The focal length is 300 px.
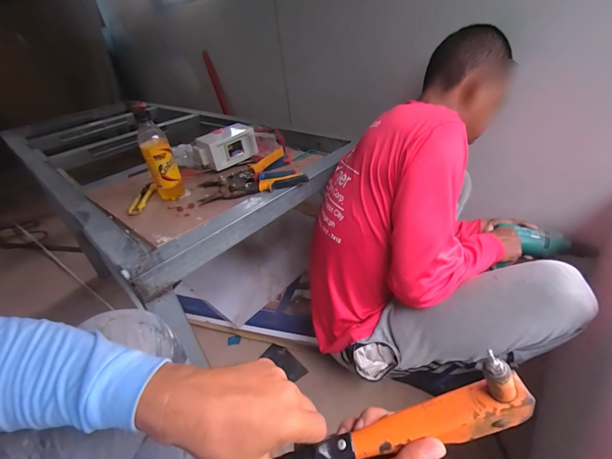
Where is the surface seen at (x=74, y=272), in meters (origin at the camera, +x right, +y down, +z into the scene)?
(-1.109, 0.204, 1.441)

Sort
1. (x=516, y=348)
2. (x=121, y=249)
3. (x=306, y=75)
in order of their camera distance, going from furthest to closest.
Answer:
(x=306, y=75) > (x=121, y=249) > (x=516, y=348)

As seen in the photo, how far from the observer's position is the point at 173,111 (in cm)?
174.7

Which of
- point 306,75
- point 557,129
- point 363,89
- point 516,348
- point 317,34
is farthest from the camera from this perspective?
point 363,89

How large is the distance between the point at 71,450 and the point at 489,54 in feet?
2.99

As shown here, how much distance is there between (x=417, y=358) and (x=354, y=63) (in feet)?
4.95

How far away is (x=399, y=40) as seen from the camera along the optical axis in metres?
1.52

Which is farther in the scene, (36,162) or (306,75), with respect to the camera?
(306,75)

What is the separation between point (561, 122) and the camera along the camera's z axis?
0.87 m

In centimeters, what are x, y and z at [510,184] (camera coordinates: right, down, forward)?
(67.5, -14.9, 99.3)

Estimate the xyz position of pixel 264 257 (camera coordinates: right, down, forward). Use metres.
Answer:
(-0.178, 0.122, 1.291)

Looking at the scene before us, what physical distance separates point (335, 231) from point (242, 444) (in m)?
0.42

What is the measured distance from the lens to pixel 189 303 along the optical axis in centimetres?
105.1

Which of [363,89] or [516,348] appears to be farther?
[363,89]

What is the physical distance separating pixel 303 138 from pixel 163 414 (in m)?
0.90

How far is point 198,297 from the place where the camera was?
108.9 cm

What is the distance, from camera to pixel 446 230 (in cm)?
50.2

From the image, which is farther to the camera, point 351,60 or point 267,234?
point 351,60

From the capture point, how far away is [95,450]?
1.058 ft

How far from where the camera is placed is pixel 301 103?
1.62m

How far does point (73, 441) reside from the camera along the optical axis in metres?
0.31

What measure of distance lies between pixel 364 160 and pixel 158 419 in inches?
19.29

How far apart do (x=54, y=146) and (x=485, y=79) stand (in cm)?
182.8
